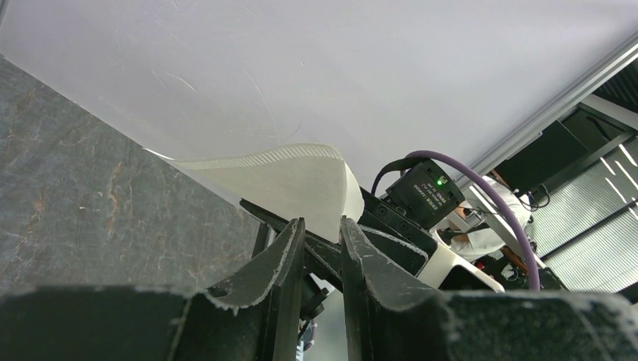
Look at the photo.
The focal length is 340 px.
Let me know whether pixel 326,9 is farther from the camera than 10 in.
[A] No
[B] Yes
B

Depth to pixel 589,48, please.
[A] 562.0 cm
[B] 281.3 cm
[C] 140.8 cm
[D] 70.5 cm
D

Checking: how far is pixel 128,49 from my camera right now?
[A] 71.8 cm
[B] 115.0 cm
A

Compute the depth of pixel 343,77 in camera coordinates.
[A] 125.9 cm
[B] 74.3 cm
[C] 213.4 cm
B

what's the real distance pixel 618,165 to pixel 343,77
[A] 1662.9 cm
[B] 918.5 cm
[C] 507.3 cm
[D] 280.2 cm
C

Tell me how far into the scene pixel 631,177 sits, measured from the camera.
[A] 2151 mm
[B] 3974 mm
B

